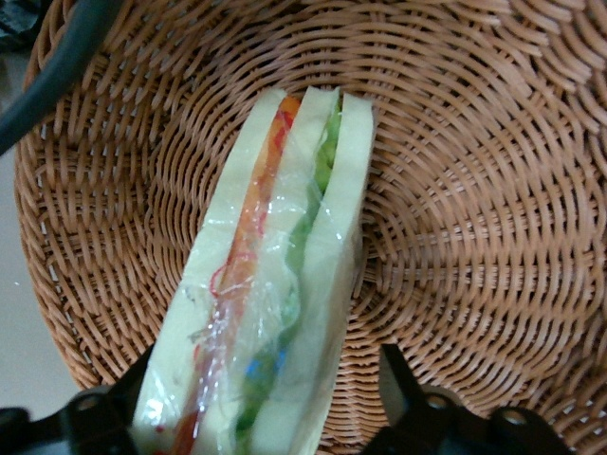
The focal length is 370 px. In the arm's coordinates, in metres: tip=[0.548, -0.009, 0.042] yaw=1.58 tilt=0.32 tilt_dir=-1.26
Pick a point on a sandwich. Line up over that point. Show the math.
Sandwich: pixel (275, 284)
Where the gripper would land: (298, 320)
Error right in the image ≈ 0.018 m (measured in the arm's xy plane; from this camera angle, the point appears left of the landing spot)
Error up in the image ≈ 0.052 m
Image right, in the arm's axes = (cos(yaw), sin(yaw)) = (cos(1.58), sin(1.58)) = (-0.009, 1.000)
Image up, in the arm's axes = (-sin(yaw), cos(yaw)) = (-1.000, -0.009)
Move = error right · image right + error up · image up = 0.018 · (-0.009, 1.000) + 0.052 · (-1.000, -0.009) = (-0.052, 0.018) m
New position = tip + move = (0.548, -0.009) + (-0.052, 0.018) = (0.496, 0.009) m
Length of the move = √((-0.052)² + 0.018²) = 0.055 m
Lined up already (within 0.02 m)? 0.055 ≥ 0.02, so no
